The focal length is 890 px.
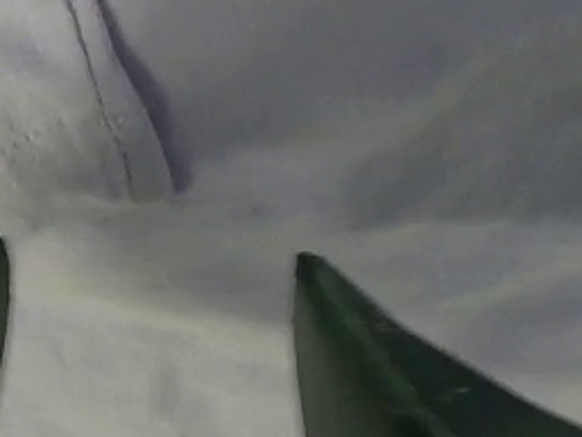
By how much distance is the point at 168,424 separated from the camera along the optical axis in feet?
0.735

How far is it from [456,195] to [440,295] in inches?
1.04

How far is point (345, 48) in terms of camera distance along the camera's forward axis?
139 millimetres

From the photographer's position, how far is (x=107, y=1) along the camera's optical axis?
138 millimetres

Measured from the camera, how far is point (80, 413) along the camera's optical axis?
0.739 ft

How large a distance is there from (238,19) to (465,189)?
1.96 inches

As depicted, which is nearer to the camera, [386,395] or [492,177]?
[386,395]

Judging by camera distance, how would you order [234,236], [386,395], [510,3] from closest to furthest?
1. [386,395]
2. [510,3]
3. [234,236]

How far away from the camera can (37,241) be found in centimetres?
18.1

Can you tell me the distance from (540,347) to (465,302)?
20 mm

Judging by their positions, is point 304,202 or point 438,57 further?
point 304,202

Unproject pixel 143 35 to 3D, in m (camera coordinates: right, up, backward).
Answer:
(-0.024, 0.030, -0.141)

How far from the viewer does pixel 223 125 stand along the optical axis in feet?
0.501

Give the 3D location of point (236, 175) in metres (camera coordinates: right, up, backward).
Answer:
(-0.010, 0.008, -0.160)

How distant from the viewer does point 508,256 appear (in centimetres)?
16.8

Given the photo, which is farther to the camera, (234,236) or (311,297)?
(234,236)

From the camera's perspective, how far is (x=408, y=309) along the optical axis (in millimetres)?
181

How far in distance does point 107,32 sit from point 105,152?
26mm

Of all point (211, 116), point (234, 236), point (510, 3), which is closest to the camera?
point (510, 3)

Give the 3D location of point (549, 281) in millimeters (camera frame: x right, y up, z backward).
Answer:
(47, -11, -171)

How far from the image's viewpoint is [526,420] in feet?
0.279

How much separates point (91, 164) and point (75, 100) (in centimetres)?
1.5
